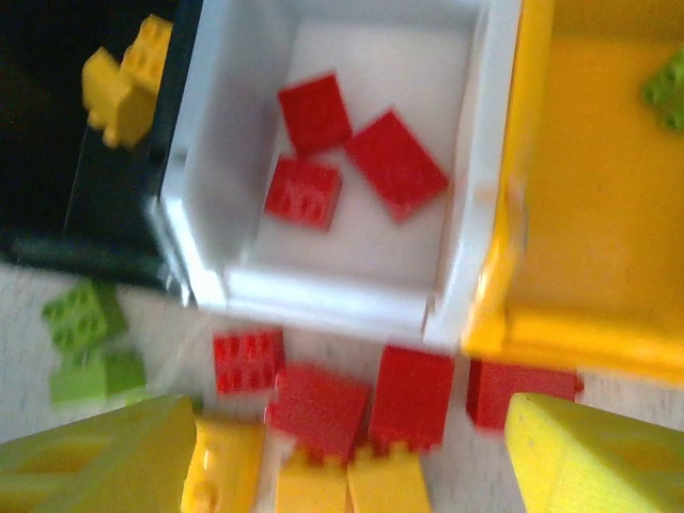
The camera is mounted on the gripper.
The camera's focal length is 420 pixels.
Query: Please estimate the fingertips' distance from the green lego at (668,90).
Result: ~0.21 m
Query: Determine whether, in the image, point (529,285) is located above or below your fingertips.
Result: above
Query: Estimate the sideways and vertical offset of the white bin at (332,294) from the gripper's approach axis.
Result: left 0.01 m, down 0.02 m
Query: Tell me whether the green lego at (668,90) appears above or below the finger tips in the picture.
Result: above
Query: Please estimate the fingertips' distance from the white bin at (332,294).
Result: ~0.09 m
